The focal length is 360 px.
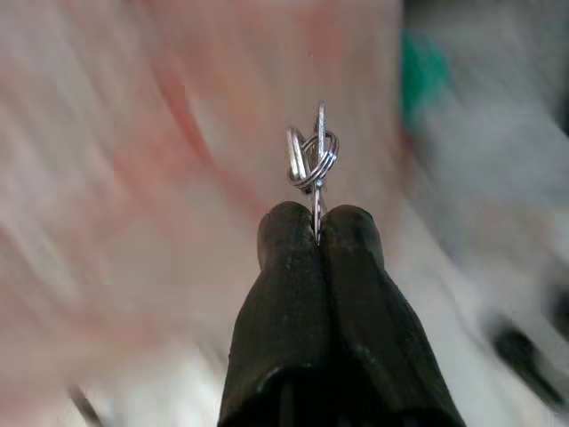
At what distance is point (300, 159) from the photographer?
110 mm

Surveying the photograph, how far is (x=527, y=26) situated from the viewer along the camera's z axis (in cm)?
104.7

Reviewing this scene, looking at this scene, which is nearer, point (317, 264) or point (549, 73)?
point (317, 264)

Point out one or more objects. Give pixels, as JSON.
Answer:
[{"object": "key ring", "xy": [313, 158]}]

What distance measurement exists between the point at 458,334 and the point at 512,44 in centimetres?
84.5

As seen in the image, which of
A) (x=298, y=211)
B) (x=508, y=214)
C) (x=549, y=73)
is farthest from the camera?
(x=549, y=73)

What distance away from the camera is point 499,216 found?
2.816ft

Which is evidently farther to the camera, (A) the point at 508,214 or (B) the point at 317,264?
(A) the point at 508,214

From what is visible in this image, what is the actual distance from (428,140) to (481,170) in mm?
153

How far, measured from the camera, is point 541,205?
852 mm

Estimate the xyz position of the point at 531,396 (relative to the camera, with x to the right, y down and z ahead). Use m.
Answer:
(0.455, 0.341, 0.670)

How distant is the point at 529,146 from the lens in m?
0.901

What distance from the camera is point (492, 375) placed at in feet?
2.280

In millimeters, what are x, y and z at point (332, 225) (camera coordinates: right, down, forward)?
(10, 3, 82)

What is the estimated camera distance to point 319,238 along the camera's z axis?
0.280ft

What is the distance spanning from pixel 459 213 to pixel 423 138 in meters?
0.231

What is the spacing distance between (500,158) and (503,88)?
0.223 m

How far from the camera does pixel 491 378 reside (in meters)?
0.694
